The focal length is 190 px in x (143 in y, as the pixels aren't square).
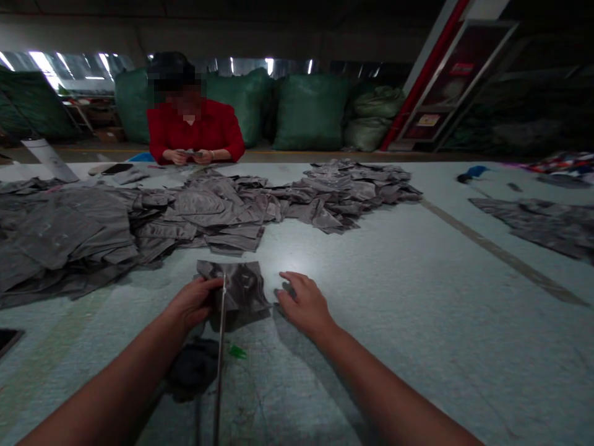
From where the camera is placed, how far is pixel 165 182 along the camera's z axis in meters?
0.72

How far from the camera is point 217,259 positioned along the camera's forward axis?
0.42 metres

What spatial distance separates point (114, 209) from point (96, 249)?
116 mm

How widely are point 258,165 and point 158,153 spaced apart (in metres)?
0.52

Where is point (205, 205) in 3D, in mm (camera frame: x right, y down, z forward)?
(-269, -68, 517)

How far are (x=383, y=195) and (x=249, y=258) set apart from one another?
548 millimetres

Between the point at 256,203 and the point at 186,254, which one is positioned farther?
the point at 256,203

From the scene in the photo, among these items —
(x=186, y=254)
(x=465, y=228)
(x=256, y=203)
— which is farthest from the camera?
(x=465, y=228)

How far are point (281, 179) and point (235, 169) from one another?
0.27m

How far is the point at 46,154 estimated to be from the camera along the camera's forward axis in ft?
1.83

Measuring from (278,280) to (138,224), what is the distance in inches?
14.25

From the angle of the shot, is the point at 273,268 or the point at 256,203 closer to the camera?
the point at 273,268

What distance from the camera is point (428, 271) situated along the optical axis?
506mm

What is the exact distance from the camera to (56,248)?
0.960 feet

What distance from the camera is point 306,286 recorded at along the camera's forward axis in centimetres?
34.0

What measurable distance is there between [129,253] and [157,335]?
21.7 cm

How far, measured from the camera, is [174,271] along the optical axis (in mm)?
374

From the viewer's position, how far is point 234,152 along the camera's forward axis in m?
0.96

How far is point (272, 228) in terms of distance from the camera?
0.55 m

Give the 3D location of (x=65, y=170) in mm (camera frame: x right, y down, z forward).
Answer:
(-967, -291, 619)

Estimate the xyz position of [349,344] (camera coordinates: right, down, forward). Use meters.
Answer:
(0.066, 0.213, 0.277)

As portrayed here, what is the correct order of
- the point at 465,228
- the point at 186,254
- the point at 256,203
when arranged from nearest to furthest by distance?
the point at 186,254 < the point at 256,203 < the point at 465,228
